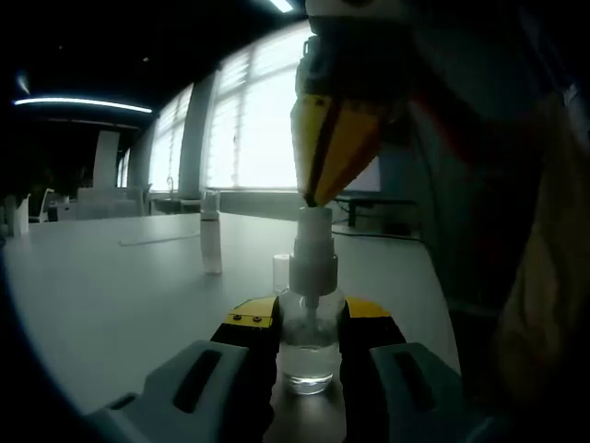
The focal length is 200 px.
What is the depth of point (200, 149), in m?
2.194
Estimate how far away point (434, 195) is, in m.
0.856
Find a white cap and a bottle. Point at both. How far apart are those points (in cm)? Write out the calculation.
White cap: pixel (314, 260), depth ~ 8.1 cm
Bottle: pixel (312, 304), depth ~ 8.2 cm
Offset in the image plane ~ 2.1 cm
Depth offset = 8.2 - 8.1 = 0.1 cm
Distance = sqrt(offset in the image plane**2 + depth offset**2) = sqrt(2.1**2 + 0.1**2) = 2.1 cm
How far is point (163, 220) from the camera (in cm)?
74.0
